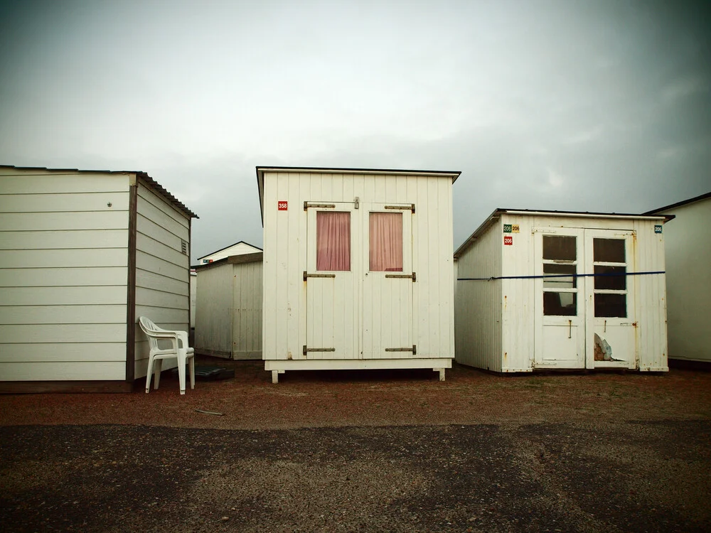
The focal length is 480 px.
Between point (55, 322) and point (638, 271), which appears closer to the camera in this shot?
point (55, 322)

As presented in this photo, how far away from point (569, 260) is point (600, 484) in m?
5.59

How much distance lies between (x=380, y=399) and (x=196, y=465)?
9.15 feet

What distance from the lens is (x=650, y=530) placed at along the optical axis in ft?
7.89

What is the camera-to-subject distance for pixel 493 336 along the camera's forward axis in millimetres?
8172

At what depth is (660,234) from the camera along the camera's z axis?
825 cm

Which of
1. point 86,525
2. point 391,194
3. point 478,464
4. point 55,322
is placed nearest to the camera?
point 86,525

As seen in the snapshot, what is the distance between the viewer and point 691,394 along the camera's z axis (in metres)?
6.06

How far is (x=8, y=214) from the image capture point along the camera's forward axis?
617 centimetres

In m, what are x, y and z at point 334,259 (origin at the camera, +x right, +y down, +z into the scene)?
(-0.31, -0.11, 7.08)

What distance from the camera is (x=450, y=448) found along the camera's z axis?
370cm

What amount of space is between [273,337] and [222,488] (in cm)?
399

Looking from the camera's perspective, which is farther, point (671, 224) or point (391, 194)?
point (671, 224)

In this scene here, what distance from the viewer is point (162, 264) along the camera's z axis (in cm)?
733

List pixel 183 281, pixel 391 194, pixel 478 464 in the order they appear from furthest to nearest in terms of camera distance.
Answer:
pixel 183 281, pixel 391 194, pixel 478 464

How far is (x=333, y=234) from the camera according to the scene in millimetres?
7109

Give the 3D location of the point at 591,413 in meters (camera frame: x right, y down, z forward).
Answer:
(2.42, 1.50, 4.88)

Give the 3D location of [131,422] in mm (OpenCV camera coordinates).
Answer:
(-2101, 1466, 4473)

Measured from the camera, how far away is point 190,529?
2.40 metres

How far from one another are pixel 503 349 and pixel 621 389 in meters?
1.79

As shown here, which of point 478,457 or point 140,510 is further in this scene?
point 478,457

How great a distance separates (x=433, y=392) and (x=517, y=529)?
3788 millimetres

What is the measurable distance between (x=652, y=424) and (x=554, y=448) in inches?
56.3
